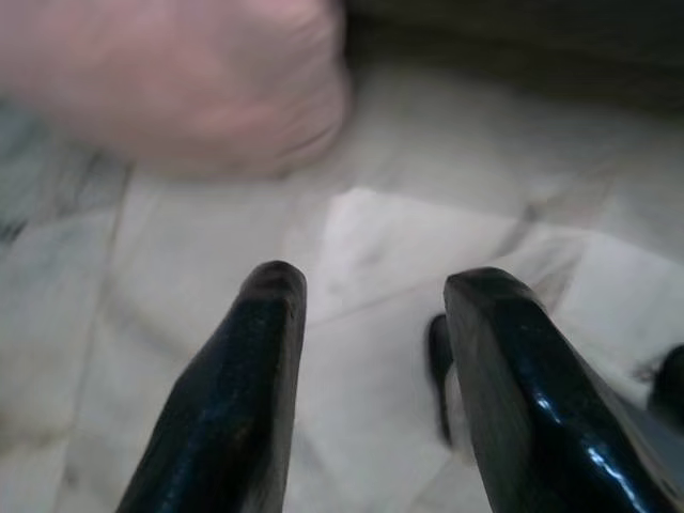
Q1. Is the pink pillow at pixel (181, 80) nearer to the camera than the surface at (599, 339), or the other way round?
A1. pink pillow at pixel (181, 80)

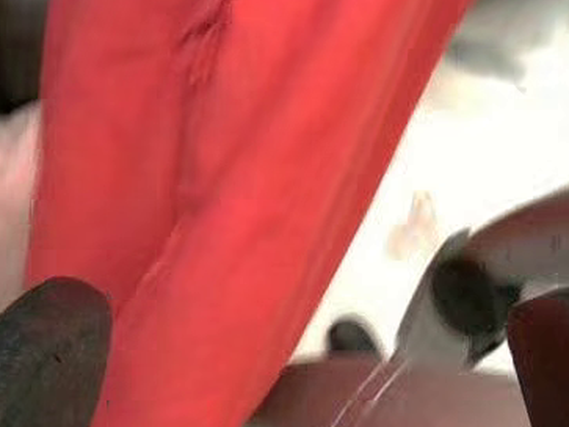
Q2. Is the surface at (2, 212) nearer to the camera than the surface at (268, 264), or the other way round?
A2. surface at (268, 264)

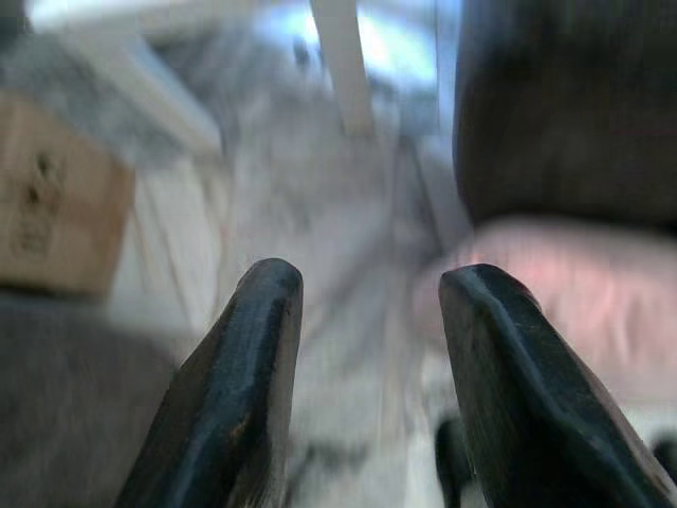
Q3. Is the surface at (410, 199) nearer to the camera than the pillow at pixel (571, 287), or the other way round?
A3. pillow at pixel (571, 287)

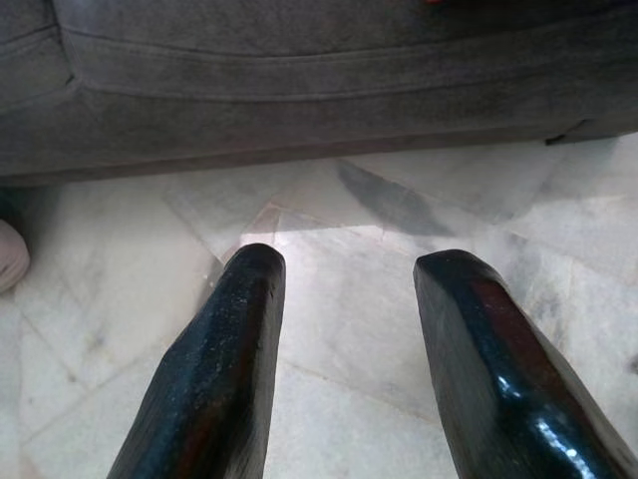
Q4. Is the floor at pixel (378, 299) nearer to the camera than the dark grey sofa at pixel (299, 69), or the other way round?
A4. dark grey sofa

